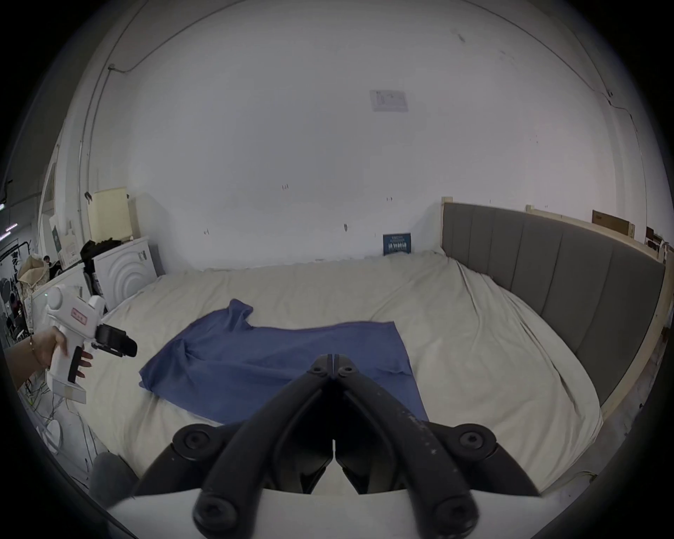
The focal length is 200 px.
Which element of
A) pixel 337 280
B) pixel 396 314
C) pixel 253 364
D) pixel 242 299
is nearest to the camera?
pixel 253 364

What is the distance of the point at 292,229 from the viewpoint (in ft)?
3.87

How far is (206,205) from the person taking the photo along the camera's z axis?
3.722ft

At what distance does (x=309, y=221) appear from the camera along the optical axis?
1.16 m

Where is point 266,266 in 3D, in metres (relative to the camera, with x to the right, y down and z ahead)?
(-0.419, -0.020, 1.137)

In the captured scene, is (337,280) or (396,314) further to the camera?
(337,280)

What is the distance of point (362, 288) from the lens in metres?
0.74

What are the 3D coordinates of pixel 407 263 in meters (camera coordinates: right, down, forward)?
(0.351, -0.034, 0.953)

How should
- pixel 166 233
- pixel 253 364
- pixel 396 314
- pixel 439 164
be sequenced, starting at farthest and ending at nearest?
pixel 166 233 > pixel 439 164 > pixel 396 314 > pixel 253 364

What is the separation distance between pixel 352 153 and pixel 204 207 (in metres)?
1.04

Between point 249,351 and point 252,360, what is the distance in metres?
0.04

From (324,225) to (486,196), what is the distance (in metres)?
1.11

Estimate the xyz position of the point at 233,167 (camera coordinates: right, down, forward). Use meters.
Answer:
(-0.658, -0.655, 1.049)

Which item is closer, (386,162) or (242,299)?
(242,299)

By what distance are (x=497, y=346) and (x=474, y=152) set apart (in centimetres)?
122.7

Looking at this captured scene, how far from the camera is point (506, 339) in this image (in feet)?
1.18

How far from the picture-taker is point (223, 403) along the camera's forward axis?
0.962 feet

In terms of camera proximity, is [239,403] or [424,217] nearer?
[239,403]

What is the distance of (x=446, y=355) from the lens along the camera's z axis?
0.37 m

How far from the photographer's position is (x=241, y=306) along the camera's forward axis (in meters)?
0.62

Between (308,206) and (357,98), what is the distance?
29.28 inches

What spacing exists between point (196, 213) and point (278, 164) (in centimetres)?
69.4

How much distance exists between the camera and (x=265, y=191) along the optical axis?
1.10m
